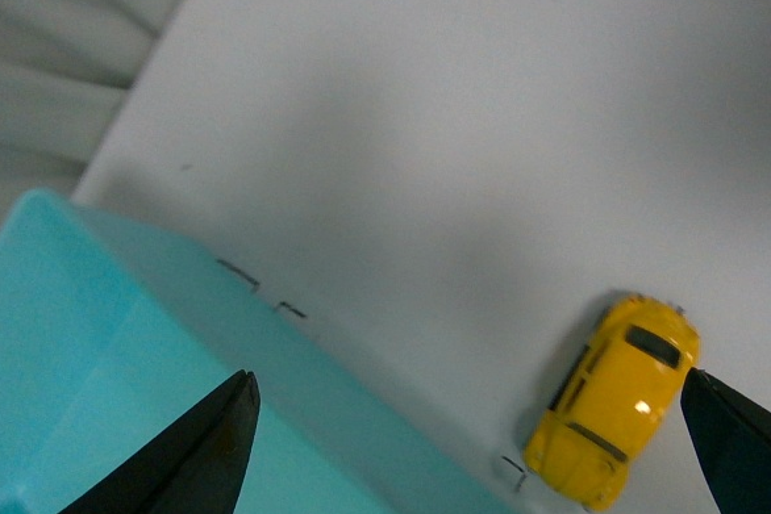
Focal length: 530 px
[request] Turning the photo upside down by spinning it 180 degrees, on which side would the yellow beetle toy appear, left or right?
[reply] Left.
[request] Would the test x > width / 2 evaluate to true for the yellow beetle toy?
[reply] Yes.
